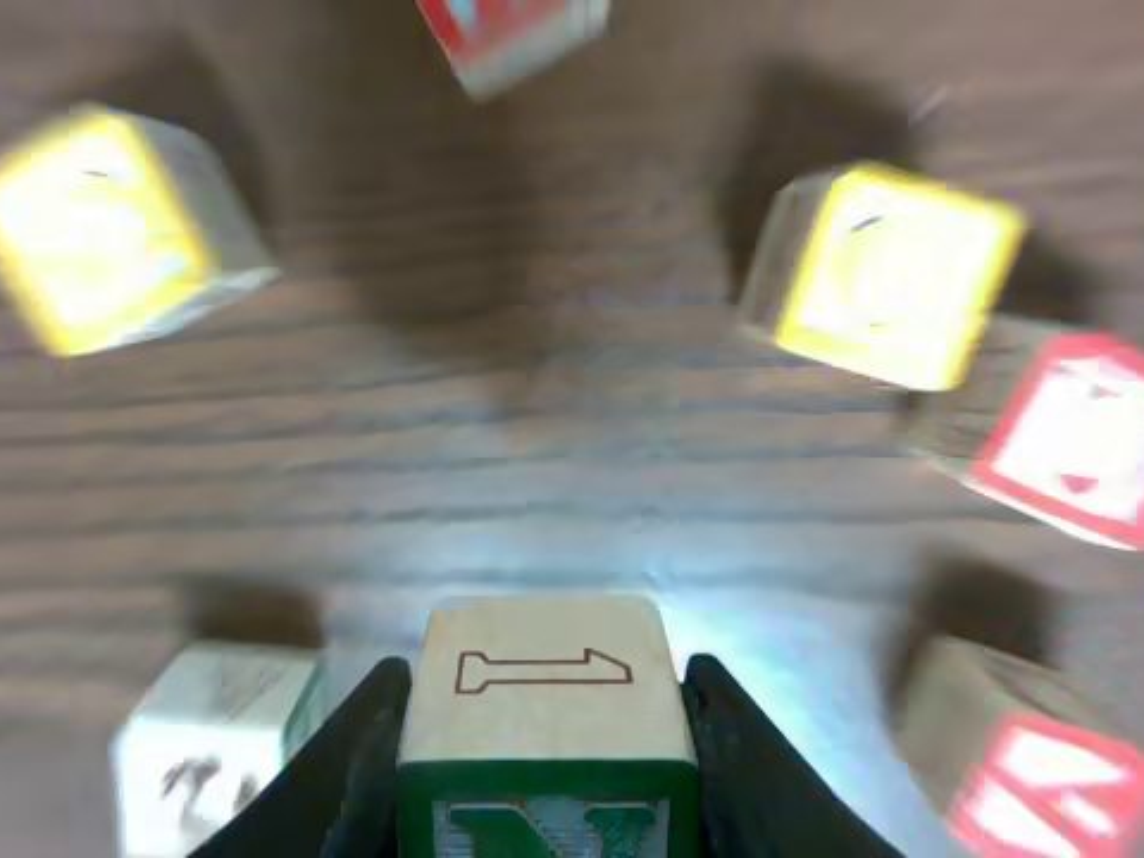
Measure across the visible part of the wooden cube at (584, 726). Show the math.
Real size ≈ 2.8 cm
Opposite edges: (406, 726), (687, 726)
Apparent size = 687 − 406 = 281 px
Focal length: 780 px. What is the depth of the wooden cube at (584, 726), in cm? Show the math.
Distance from the camera = focal length × real size ÷ apparent size = 780 × 2.8 ÷ 281 = 7.8 cm
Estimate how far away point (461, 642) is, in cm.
9.0
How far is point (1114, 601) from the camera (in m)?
0.168
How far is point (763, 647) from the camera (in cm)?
17.2
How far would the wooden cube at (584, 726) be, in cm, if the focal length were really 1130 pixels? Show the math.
Distance from the camera = focal length × real size ÷ apparent size = 1130 × 2.8 ÷ 281 = 11.3 cm
